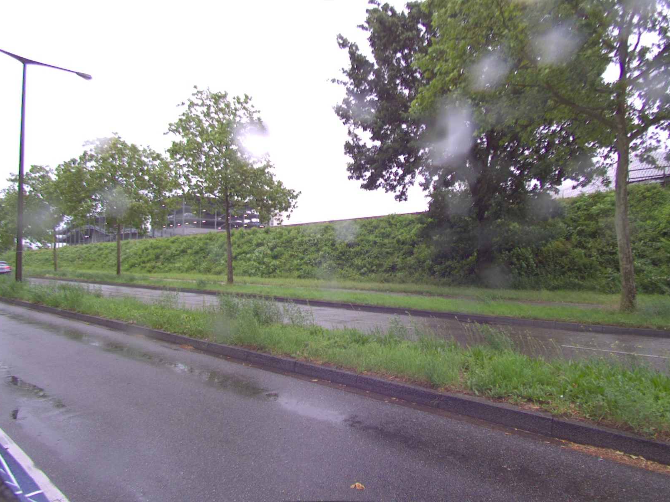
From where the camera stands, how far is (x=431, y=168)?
1984 centimetres

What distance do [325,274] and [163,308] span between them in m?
22.9

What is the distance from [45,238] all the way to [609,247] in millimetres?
59335

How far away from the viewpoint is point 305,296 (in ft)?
55.8

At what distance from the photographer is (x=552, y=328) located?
1067 centimetres

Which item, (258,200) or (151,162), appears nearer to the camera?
(258,200)

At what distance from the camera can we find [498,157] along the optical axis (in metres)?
23.0

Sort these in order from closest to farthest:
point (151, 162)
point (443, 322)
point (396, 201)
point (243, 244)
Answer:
point (443, 322)
point (396, 201)
point (151, 162)
point (243, 244)

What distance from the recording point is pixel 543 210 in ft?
65.3

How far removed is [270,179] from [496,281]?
13783 millimetres

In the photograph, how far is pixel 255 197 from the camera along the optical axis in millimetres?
22552

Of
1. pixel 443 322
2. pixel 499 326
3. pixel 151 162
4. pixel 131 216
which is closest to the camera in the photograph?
pixel 499 326

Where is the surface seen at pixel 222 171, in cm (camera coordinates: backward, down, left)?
(-2064, -384, 554)

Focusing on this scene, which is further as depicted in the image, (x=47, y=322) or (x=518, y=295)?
(x=518, y=295)

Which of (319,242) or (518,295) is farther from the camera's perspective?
(319,242)

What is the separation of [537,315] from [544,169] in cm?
895

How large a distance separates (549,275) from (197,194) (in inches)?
803

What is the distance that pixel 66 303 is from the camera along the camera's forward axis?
37.6 feet

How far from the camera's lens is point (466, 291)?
22148 mm

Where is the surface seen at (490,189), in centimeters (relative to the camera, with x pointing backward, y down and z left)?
(-2441, -349, -909)

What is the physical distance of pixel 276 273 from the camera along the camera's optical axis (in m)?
37.3

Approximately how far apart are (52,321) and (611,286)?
2241 cm

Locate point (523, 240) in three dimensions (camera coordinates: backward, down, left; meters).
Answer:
(-23.55, -0.56, -10.60)
